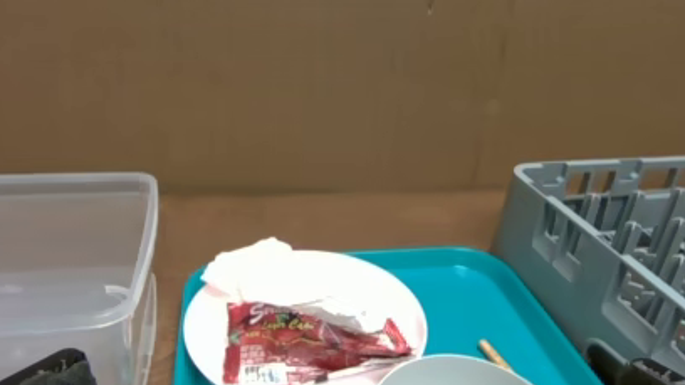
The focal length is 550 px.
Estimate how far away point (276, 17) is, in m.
0.576
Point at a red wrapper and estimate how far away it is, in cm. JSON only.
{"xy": [286, 347], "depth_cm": 38.8}
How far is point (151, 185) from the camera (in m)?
0.425
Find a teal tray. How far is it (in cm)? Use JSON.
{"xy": [481, 305], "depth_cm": 49.3}
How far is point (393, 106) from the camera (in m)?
0.647
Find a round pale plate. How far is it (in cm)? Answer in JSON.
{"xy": [353, 279], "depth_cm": 48.0}
